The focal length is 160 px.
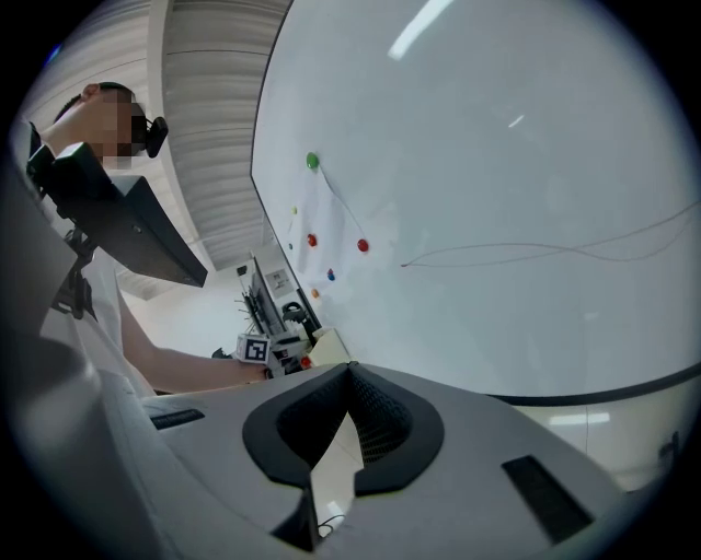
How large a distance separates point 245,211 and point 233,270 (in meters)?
1.52

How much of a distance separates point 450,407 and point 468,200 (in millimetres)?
191

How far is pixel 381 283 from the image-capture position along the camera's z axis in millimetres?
309

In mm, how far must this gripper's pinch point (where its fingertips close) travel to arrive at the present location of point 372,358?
391

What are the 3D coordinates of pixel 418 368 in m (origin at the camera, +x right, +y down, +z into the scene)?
(0.145, 0.191, 0.315)

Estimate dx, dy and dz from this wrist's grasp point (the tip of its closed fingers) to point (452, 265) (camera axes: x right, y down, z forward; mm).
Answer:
(137, -71, 86)

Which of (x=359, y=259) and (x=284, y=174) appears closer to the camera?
(x=359, y=259)

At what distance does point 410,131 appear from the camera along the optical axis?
6.25 inches

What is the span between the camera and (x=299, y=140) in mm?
328

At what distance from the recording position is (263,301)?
161.8cm

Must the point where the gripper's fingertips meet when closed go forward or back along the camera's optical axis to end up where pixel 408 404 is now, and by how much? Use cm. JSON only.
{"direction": "back", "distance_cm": 4.9}

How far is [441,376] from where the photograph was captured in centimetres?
27.1

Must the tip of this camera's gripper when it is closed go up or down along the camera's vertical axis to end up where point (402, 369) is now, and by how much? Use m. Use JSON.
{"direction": "down", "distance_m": 0.165}

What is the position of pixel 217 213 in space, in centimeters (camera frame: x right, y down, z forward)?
(-219.9, -108.0, 216.3)

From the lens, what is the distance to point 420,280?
0.24 m

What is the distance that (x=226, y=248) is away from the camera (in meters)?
3.08

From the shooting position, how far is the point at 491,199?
0.13m

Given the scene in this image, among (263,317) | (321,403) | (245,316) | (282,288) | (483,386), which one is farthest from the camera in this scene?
(282,288)

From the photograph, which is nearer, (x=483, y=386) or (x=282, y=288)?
(x=483, y=386)

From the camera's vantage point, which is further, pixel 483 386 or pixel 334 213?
pixel 334 213

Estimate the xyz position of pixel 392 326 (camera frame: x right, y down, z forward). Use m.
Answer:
(0.086, 0.098, 0.330)

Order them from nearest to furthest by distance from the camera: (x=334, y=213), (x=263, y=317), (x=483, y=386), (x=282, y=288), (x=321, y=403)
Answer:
(x=321, y=403) < (x=483, y=386) < (x=334, y=213) < (x=263, y=317) < (x=282, y=288)

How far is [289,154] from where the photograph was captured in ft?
1.25

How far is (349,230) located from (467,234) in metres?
0.21

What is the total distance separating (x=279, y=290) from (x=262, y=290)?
7.428 ft

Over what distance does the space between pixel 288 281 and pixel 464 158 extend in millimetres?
4055

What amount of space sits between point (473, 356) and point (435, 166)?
0.887ft
